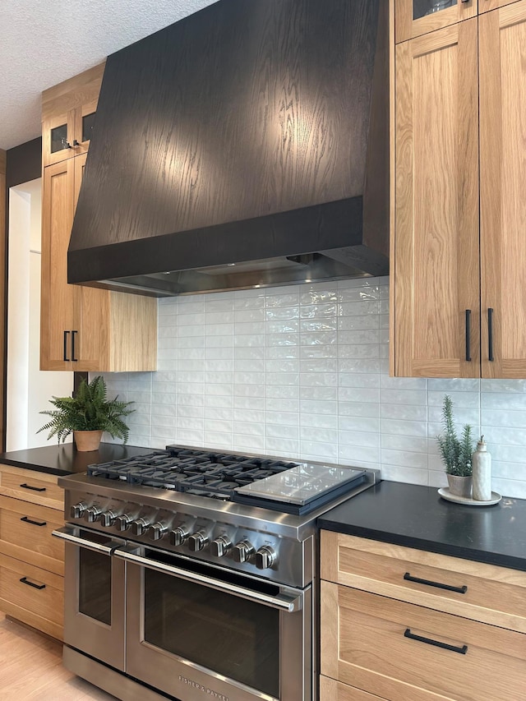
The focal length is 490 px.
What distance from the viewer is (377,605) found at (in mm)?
1450

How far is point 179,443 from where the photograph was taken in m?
2.71

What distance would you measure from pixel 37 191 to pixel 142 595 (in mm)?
3050

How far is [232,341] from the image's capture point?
2.51 metres

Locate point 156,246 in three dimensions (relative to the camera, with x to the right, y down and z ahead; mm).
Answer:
(-428, -420, 1972)

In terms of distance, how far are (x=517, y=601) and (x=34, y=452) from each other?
7.99 ft

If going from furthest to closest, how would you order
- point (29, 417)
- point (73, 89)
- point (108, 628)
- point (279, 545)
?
1. point (29, 417)
2. point (73, 89)
3. point (108, 628)
4. point (279, 545)

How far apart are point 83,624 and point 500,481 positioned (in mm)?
1808

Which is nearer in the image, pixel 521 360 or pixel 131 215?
pixel 521 360

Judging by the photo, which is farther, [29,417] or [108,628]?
[29,417]

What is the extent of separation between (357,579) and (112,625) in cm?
112

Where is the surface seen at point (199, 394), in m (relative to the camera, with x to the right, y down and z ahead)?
(-0.34, 0.23, 2.64)

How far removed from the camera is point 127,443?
116 inches

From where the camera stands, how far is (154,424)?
282cm

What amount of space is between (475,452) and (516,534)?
1.04 ft

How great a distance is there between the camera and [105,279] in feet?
7.15

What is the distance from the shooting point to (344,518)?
1.55 meters

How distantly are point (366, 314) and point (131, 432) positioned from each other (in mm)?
1607

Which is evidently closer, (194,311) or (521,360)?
(521,360)

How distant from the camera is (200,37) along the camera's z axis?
2.08 meters

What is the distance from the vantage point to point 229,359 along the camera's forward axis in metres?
2.52

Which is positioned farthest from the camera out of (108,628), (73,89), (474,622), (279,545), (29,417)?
(29,417)

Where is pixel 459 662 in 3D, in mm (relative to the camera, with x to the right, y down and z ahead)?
(528, 838, 1315)
